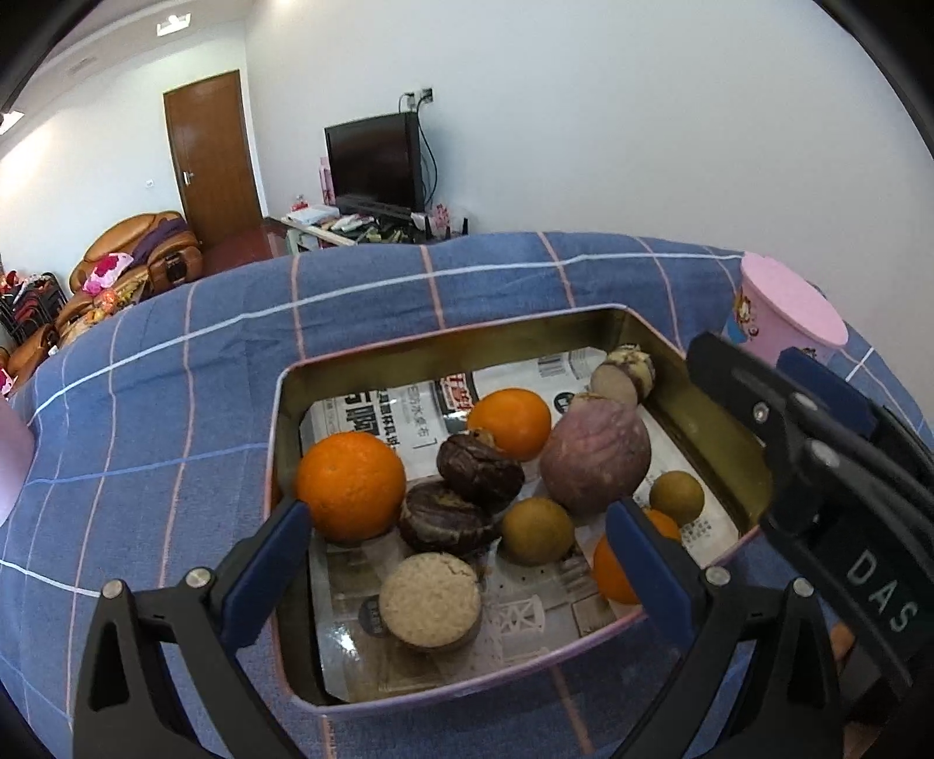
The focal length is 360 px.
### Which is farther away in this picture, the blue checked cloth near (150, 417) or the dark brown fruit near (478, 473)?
The blue checked cloth.

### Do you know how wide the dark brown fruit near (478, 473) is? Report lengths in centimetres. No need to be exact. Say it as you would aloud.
Two centimetres.

